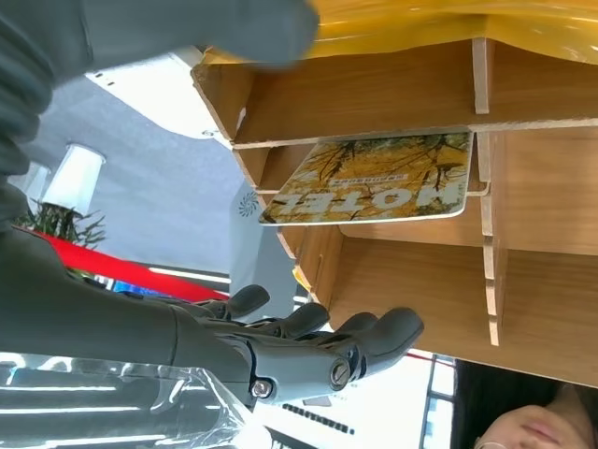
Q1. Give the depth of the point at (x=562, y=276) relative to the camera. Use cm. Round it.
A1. About 20 cm.

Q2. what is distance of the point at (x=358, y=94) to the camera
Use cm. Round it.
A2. About 15 cm.

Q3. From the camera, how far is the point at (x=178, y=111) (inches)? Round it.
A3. About 11 in.

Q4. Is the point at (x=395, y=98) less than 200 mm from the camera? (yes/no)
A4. Yes.

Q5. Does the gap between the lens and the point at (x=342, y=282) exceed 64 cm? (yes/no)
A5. No.

